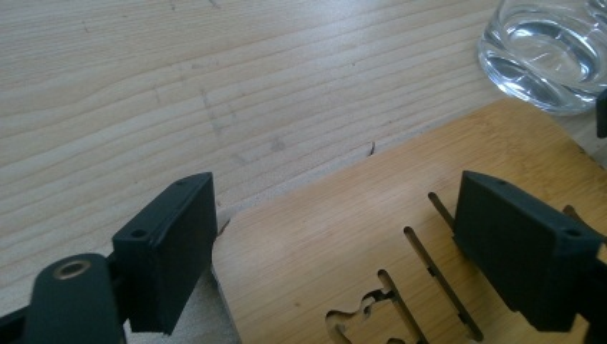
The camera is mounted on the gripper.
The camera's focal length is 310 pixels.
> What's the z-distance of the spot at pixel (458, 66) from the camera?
15.6 cm, roughly.
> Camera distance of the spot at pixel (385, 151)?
It's roughly 11.3 cm from the lens.
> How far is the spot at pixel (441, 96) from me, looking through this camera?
Estimated at 14.5 cm.
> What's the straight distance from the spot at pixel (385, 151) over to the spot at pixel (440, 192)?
About 2.3 cm, straight-line.
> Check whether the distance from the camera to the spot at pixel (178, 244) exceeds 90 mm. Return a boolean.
False
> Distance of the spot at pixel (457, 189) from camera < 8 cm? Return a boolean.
False
